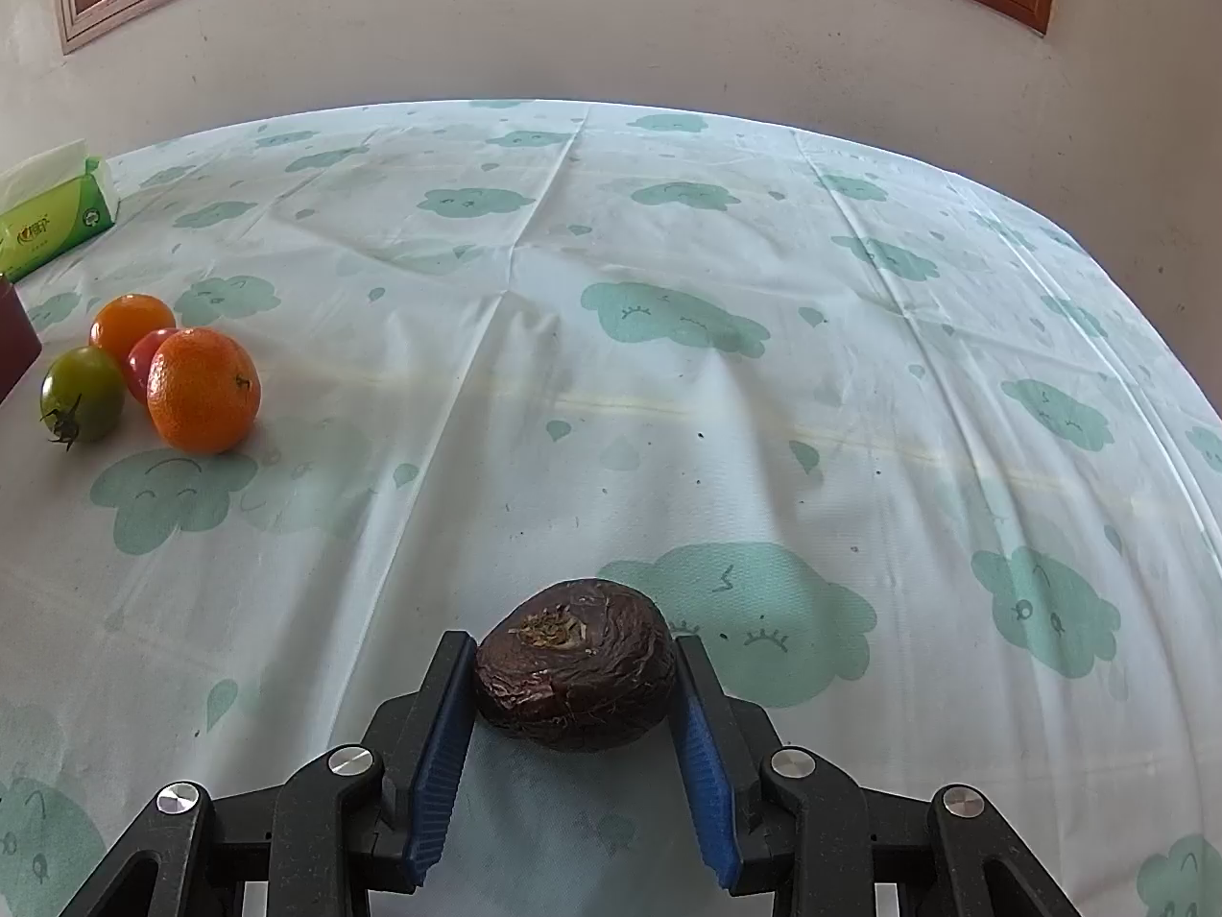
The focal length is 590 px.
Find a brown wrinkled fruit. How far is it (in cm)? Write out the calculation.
Position in the image: (574, 671)
Edges: (475, 664), (674, 664)
Span in the image = 674 - 475 = 199 px
True span ≈ 3.6 cm
Distance = focal length × true span / span in the image = 590 × 3.6 / 199 = 10.7 cm
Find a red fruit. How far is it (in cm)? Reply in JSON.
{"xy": [136, 368], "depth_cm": 16.5}
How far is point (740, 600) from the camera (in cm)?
13.8
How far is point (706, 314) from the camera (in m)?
0.218
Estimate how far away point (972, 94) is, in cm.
49.1
